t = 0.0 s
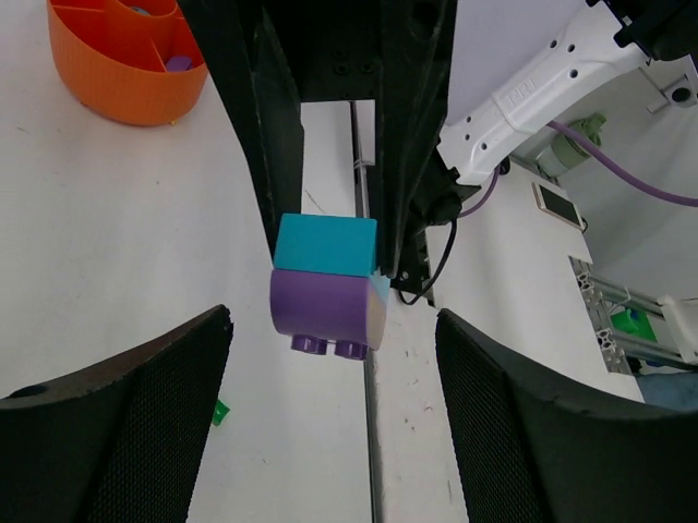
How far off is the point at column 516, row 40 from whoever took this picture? 0.678 m
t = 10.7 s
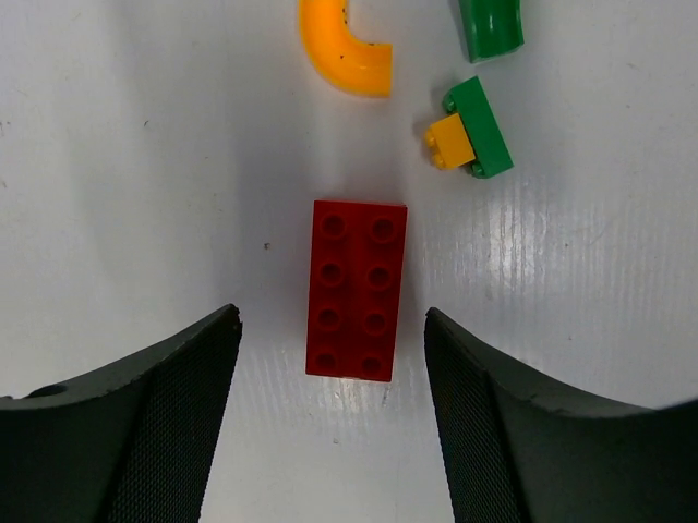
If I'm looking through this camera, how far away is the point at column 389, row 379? 0.154 m
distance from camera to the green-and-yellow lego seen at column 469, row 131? 0.138 m
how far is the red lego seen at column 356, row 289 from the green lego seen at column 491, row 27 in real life 0.097 m
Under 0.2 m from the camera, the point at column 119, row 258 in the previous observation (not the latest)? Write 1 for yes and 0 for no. 0
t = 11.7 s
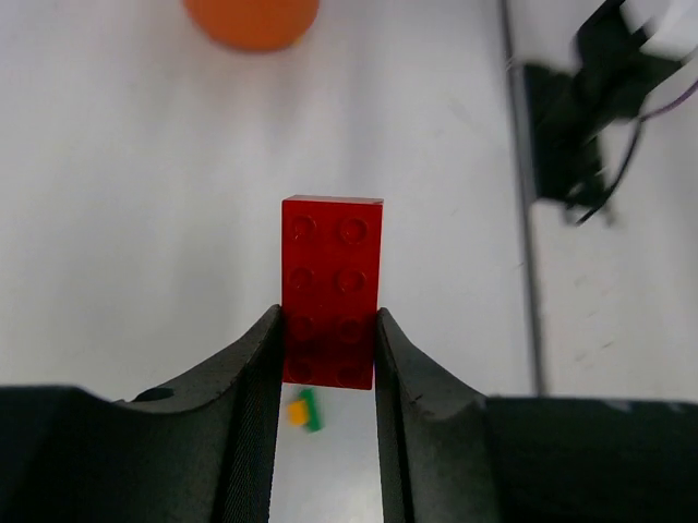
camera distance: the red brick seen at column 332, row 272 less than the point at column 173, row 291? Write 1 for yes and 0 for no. 1
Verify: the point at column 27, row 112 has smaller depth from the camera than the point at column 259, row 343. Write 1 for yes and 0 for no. 0
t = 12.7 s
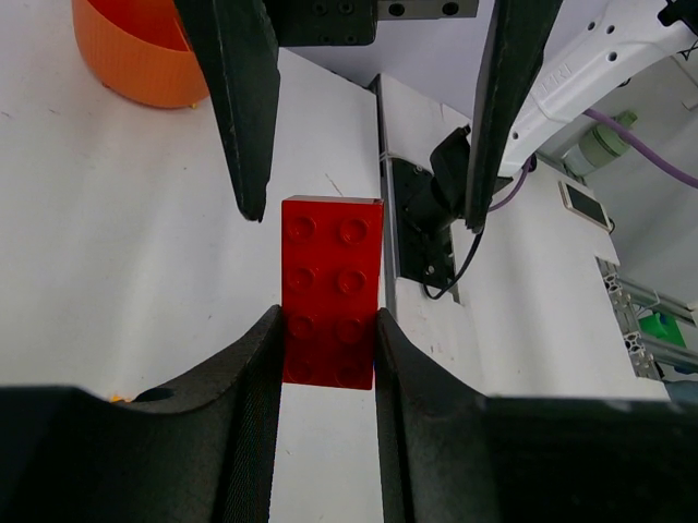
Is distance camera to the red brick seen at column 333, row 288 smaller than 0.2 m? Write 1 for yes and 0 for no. 1
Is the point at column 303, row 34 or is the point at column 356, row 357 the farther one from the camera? the point at column 303, row 34
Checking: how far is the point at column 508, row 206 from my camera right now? 0.755 m
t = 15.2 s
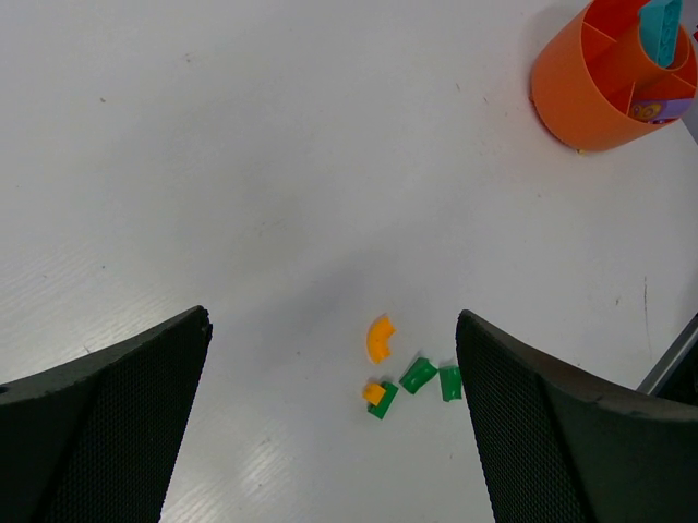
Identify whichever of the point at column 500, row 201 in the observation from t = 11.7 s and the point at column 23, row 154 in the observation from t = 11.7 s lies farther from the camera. the point at column 500, row 201 in the observation from t = 11.7 s
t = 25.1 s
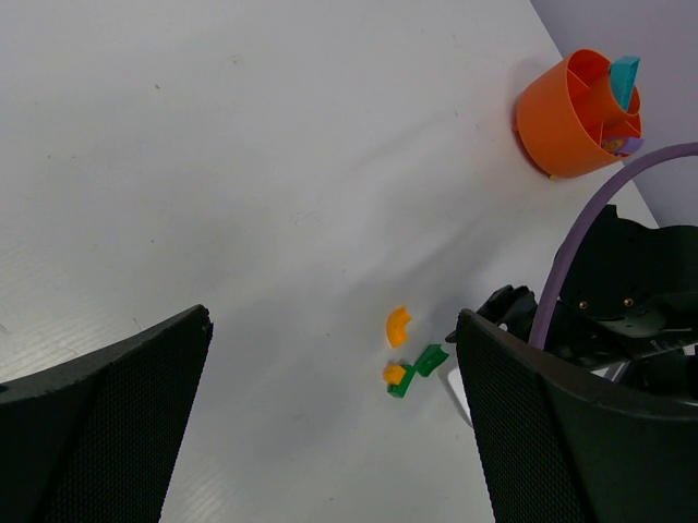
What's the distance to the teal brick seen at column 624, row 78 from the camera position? 0.488 m
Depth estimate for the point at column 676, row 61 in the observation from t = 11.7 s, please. 0.361 m
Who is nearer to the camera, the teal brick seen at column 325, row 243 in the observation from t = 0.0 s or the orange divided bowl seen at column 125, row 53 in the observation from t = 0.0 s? the teal brick
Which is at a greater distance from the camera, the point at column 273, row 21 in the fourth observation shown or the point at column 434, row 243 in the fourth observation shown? the point at column 434, row 243 in the fourth observation shown
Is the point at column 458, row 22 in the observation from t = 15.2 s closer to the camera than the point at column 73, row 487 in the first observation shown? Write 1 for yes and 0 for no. 0
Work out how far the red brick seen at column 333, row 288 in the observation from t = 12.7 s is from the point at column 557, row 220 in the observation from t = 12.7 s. 0.816 m
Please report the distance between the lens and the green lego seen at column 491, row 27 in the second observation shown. 0.137 m
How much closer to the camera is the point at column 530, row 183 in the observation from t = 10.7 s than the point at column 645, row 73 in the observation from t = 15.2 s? 0.250 m
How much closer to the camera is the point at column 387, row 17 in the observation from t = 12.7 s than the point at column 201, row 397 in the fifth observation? 0.182 m
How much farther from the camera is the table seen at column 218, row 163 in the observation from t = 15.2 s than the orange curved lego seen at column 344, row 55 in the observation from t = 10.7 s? 0.233 m
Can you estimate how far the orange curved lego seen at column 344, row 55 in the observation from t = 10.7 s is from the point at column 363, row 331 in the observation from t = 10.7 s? 0.095 m
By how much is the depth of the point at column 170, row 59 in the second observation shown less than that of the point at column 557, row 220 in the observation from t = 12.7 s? 0.677 m
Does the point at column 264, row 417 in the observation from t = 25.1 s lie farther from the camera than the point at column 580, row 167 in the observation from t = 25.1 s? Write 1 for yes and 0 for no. 0
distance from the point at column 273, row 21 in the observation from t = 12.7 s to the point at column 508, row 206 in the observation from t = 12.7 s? 0.672 m
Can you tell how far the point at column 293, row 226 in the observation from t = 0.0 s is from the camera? 0.137 m
